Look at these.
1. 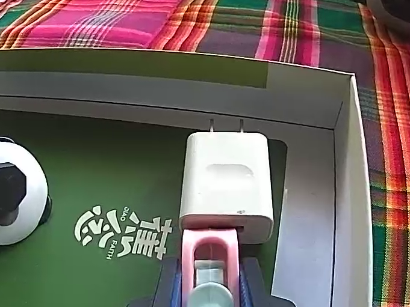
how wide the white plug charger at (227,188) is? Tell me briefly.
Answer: About 1.2 in, judging by the image.
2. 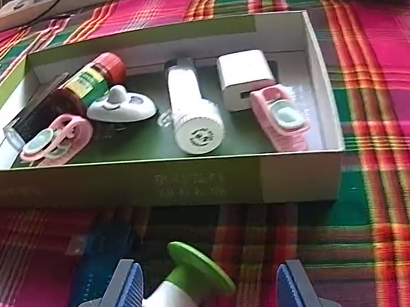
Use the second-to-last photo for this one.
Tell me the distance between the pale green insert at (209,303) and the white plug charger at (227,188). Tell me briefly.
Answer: Straight line: 1.7 in.
